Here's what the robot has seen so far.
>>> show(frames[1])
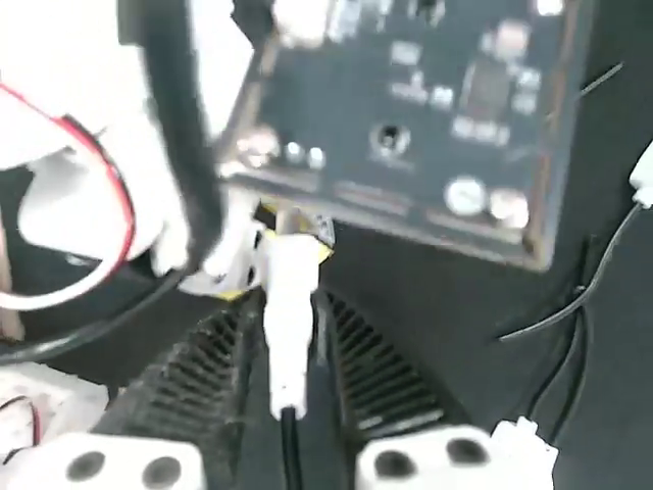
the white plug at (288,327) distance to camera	0.121 m
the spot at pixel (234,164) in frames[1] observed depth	0.118 m
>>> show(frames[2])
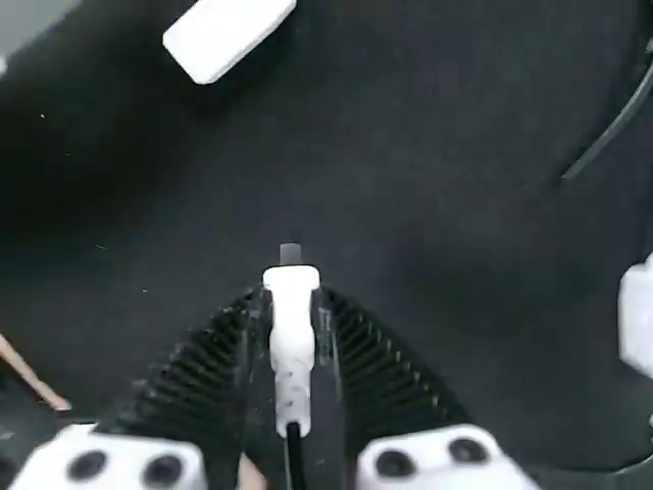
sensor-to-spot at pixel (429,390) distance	0.090 m
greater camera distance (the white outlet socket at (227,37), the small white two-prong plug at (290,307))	The white outlet socket
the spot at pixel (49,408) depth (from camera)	0.242 m
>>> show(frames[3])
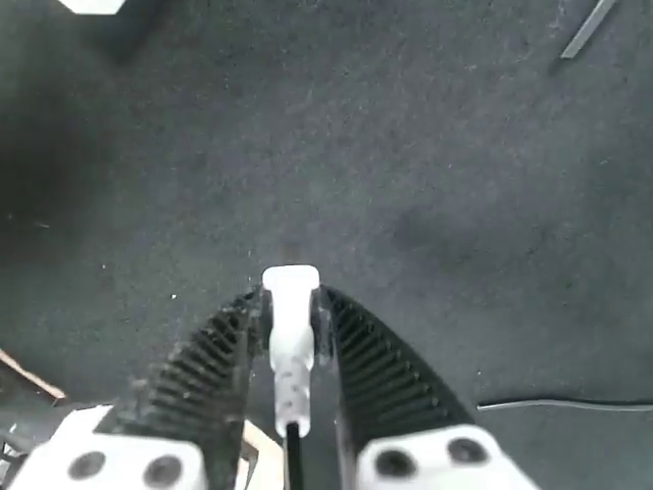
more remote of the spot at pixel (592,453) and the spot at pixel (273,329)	The spot at pixel (592,453)
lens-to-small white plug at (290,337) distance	0.123 m
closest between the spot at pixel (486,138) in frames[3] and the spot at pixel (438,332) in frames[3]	The spot at pixel (486,138) in frames[3]
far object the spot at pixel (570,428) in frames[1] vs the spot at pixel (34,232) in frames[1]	The spot at pixel (570,428) in frames[1]
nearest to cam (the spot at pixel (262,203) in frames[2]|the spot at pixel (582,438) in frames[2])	The spot at pixel (262,203) in frames[2]
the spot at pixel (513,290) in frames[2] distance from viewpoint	0.231 m
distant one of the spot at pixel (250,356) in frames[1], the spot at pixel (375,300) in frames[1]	The spot at pixel (375,300) in frames[1]
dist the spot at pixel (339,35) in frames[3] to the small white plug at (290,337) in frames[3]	0.110 m
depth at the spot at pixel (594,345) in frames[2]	0.243 m
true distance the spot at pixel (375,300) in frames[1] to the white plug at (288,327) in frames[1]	0.156 m
